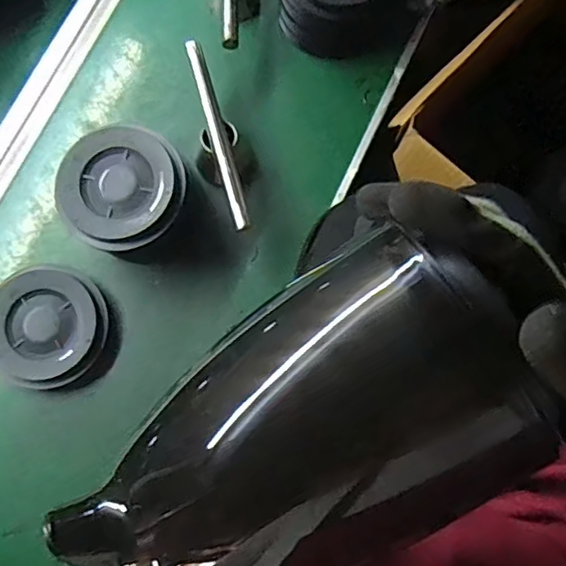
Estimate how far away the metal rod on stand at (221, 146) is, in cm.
58.8
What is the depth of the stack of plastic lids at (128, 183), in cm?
56.2
